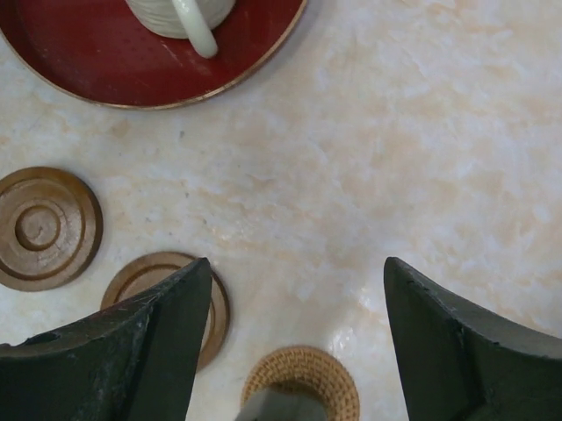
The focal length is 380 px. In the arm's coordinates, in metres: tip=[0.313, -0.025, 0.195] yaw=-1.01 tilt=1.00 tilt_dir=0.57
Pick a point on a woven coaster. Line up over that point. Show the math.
Woven coaster: at (298, 370)
Going straight down, the gripper lands at: (303, 263)
Gap right in the picture ≈ -0.005 m
Gap up in the picture ≈ -0.088 m
Picture right, in the arm's axes = (cos(yaw), sin(yaw)) = (cos(-1.01), sin(-1.01)) = (0.532, -0.847)
Picture up, in the arm's axes = (-sin(yaw), cos(yaw)) = (0.847, 0.532)
Move = gap right × picture right + gap up × picture up = -0.005 × (0.532, -0.847) + (-0.088) × (0.847, 0.532) = (-0.077, -0.043) m
New position = tip + move = (0.313, -0.025) + (-0.077, -0.043) = (0.236, -0.068) m
Distance to move = √((-0.077)² + (-0.043)²) = 0.088 m
Lined up to begin with (within 0.02 m)? 0.088 ≥ 0.02, so no
